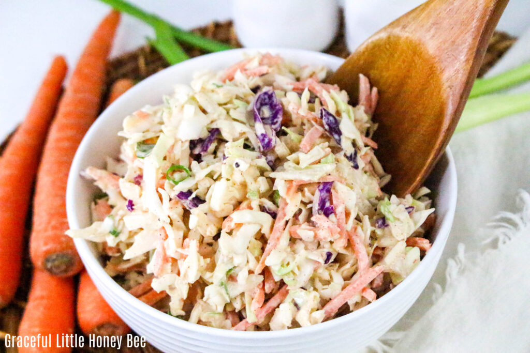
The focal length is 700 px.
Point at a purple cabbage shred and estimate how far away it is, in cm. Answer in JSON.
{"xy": [267, 118], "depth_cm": 29.4}
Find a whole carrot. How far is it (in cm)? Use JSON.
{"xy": [63, 153], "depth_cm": 36.8}
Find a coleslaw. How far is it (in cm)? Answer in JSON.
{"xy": [255, 201], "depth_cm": 27.6}
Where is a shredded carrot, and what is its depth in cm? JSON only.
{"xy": [277, 227], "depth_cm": 27.3}
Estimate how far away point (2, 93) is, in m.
0.46
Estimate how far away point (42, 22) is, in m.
0.50
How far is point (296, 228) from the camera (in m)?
0.27
